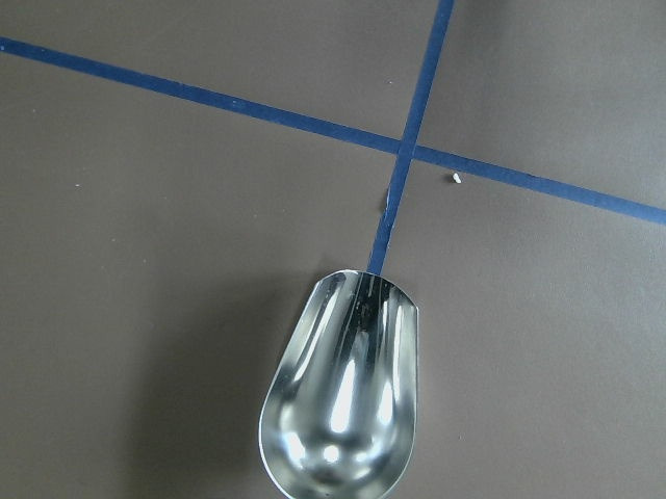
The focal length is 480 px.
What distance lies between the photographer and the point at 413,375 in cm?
32.7

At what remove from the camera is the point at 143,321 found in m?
0.337

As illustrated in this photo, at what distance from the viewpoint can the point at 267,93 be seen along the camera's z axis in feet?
1.094

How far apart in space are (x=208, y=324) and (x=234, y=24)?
0.687 ft

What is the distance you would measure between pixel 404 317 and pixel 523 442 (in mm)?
127

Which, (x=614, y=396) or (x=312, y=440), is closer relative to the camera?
(x=312, y=440)

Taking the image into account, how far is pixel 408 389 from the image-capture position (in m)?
0.322

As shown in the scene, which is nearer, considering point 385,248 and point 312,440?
point 312,440

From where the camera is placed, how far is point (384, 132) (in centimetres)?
33.5

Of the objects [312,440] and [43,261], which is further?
[43,261]

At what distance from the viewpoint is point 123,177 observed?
1.096 feet

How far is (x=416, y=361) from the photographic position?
0.332m

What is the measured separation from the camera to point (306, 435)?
31.4cm

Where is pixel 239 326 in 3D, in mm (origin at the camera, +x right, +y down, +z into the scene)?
(-66, 56, 338)

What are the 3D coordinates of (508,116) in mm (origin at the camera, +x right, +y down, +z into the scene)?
(121, -91, 336)

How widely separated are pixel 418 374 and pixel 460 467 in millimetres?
73

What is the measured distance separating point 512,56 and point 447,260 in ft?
0.488

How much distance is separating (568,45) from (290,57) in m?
0.194

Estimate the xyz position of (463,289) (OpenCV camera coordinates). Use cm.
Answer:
(9.1, 2.9, 33.9)

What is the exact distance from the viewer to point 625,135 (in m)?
0.337

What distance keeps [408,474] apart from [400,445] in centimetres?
4.2
